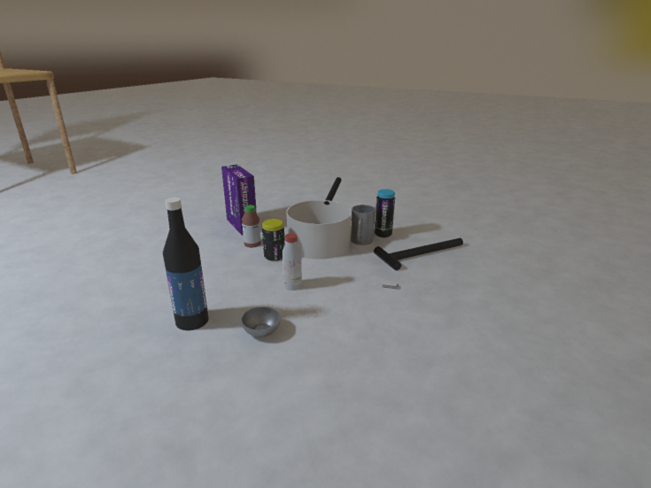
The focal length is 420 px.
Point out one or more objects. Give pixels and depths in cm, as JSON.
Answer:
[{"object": "jar", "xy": [273, 239], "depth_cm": 121.3}, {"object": "pot", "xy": [321, 236], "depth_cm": 122.7}, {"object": "bottle", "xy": [291, 263], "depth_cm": 107.0}]

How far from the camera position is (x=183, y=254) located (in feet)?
2.863

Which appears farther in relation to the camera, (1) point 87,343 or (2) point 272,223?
(2) point 272,223

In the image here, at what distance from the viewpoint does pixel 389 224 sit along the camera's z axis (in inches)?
54.23

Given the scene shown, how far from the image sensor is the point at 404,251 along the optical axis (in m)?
1.257

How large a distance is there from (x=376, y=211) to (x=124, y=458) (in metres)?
0.969

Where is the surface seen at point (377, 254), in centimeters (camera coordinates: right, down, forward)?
(15.6, 3.1, 126.5)

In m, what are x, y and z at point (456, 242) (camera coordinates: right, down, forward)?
(0.409, -0.007, 1.328)

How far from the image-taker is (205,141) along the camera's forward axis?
266.4 centimetres

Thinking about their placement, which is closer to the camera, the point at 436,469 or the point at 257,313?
the point at 436,469

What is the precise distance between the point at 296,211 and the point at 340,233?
19.5 cm

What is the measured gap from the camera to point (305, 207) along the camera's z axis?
1.383 metres

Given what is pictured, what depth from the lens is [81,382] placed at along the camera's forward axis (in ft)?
2.645

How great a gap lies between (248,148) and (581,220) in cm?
174.8

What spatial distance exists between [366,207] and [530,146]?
5.560 feet

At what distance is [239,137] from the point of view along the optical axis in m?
2.760

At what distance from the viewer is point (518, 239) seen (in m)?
1.397
